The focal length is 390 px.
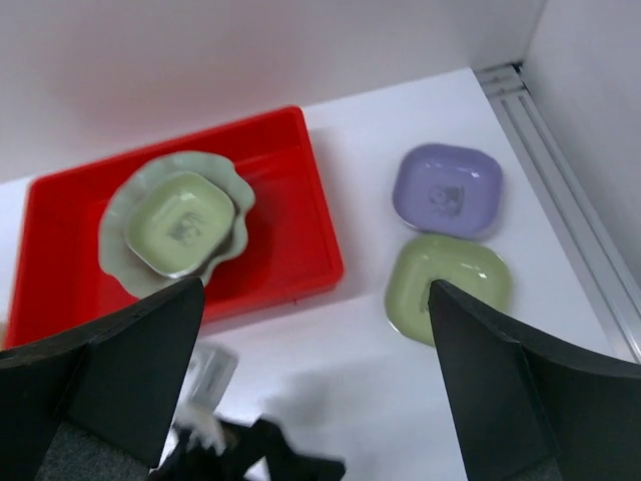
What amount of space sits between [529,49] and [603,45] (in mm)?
182

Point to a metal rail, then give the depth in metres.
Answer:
(561, 200), 0.561 metres

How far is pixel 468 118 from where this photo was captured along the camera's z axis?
0.631 meters

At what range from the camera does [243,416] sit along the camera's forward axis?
1.578 ft

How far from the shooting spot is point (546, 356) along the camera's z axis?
0.076 metres

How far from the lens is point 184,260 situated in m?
0.564

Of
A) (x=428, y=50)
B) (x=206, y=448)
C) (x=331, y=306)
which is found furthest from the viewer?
(x=428, y=50)

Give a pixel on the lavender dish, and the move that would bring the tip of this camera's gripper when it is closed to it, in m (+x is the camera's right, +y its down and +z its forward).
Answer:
[448, 187], offset (0.180, -0.092, 0.427)

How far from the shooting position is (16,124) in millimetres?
605

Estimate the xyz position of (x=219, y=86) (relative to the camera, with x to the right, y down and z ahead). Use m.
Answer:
(-0.173, -0.238, 0.617)

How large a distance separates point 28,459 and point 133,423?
0.032 m

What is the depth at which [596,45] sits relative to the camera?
0.506 meters

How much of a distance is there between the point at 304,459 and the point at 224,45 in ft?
1.739

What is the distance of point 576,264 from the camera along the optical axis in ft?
1.692

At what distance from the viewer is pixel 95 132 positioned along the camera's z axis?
2.127 ft

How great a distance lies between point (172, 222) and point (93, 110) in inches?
8.72

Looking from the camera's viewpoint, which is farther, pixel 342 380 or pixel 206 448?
pixel 342 380

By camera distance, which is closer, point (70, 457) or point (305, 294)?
point (70, 457)

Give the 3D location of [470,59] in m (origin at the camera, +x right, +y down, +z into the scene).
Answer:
(0.240, -0.303, 0.664)
